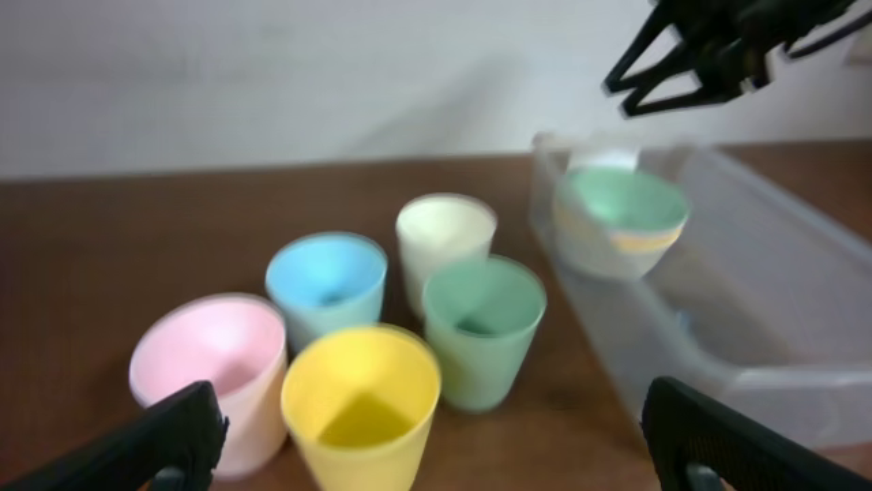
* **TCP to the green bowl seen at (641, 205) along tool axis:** 14.1 in
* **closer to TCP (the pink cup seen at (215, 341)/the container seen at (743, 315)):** the pink cup
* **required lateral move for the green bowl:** right
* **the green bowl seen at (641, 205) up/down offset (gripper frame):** down: 3.6 in
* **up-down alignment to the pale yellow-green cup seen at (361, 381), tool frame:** down: 4.5 in
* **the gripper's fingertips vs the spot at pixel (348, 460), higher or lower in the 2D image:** higher
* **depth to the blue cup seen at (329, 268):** 12.8 in
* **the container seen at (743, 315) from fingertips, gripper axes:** right: 10.7 in, down: 6.1 in, forward: 10.0 in
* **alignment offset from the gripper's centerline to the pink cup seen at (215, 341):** left: 5.3 in, down: 3.8 in
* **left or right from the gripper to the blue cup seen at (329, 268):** left
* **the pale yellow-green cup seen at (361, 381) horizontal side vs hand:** left
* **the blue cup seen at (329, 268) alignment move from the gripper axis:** left: 3.2 in, down: 3.3 in
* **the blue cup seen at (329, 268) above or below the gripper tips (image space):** above
